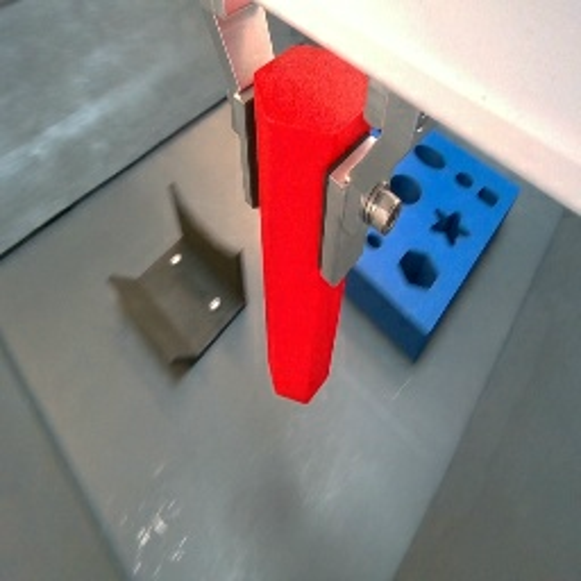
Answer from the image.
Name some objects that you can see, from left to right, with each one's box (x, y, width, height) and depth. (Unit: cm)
black metal bracket: [109, 184, 136, 181], 42.4 cm
blue block with holes: [347, 132, 170, 227], 43.6 cm

